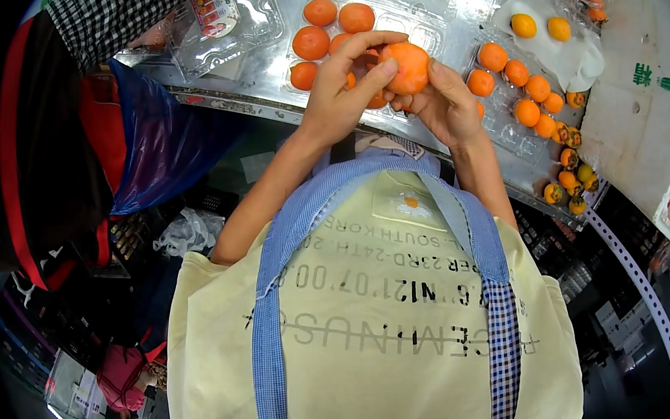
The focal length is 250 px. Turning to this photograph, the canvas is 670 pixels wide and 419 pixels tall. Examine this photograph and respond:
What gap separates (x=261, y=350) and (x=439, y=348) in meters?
0.11

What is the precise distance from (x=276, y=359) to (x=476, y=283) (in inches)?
5.56

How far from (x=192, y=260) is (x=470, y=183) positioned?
0.34 m

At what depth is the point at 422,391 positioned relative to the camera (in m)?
0.11

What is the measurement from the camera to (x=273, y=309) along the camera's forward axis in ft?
0.49

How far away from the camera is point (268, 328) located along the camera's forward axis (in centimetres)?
14.2

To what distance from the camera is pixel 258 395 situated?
0.11m

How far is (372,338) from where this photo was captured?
0.13m

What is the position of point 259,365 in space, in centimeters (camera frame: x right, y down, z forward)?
(-4.7, 9.2, 12.7)

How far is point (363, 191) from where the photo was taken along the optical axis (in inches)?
8.43

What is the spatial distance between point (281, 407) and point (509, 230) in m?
0.26

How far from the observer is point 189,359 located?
14.1cm

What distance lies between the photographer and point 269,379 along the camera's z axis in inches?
4.77

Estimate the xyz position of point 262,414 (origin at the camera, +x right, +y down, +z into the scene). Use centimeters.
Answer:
(-4.5, 11.7, 10.6)

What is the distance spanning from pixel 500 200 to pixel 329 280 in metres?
0.25

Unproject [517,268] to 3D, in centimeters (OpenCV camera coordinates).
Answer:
(16.4, 5.2, 18.1)

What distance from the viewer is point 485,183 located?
0.26 m
